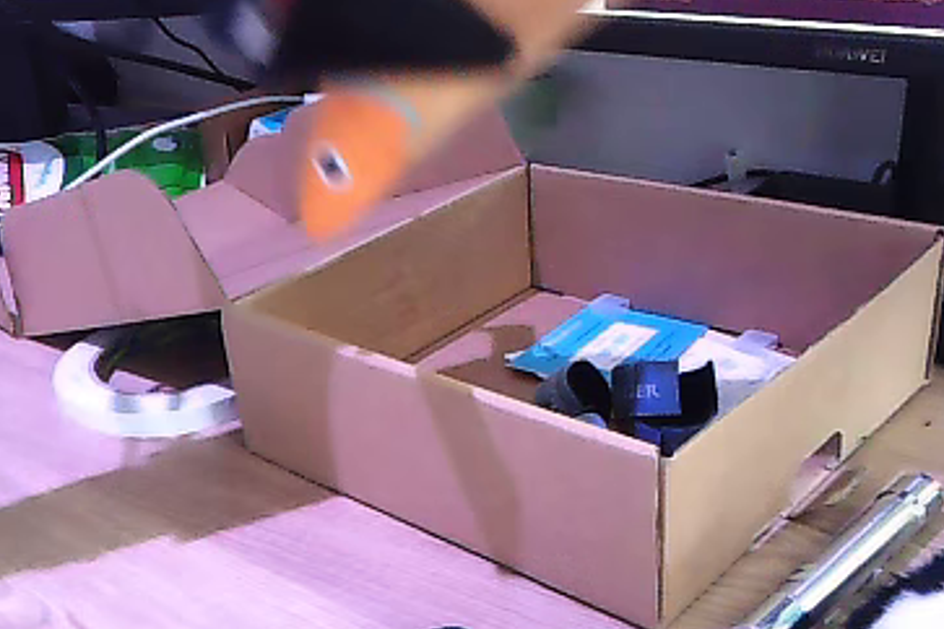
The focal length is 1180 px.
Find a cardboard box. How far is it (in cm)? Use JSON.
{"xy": [438, 396], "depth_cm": 40.3}
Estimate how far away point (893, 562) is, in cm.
39.9
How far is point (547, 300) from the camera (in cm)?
60.3
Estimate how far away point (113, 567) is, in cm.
44.4
